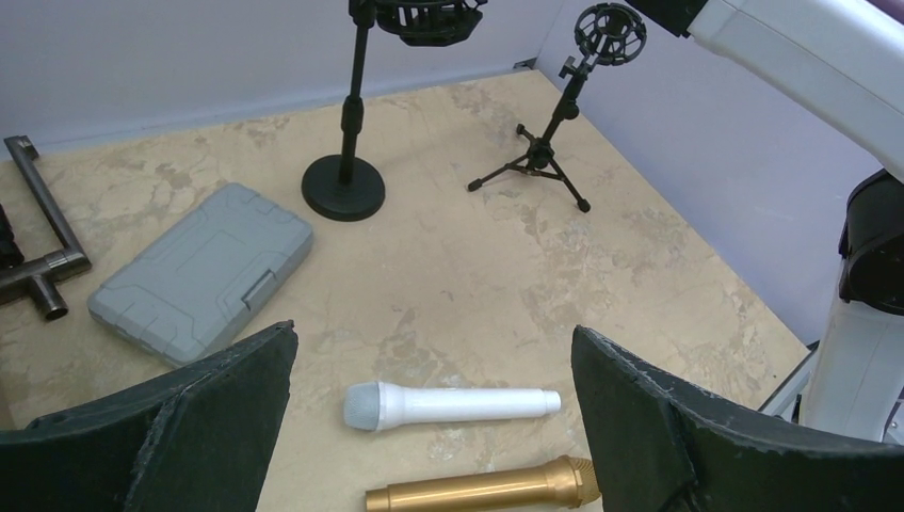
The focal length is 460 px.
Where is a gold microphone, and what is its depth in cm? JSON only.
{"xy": [557, 482], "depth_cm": 44.1}
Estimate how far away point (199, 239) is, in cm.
47.0
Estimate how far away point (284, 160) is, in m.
0.622
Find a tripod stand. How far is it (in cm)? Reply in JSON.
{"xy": [607, 26], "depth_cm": 60.7}
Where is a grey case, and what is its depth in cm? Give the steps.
Location: (180, 299)
Endpoints: (136, 342), (275, 204)
Apparent span = √((275 − 136)² + (342 − 204)²) = 196 px
Real span ≈ 19.4 cm
Depth = focal length × real span ÷ apparent span = 460 × 19.4 ÷ 196 = 45.5 cm
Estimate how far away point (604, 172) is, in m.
0.812
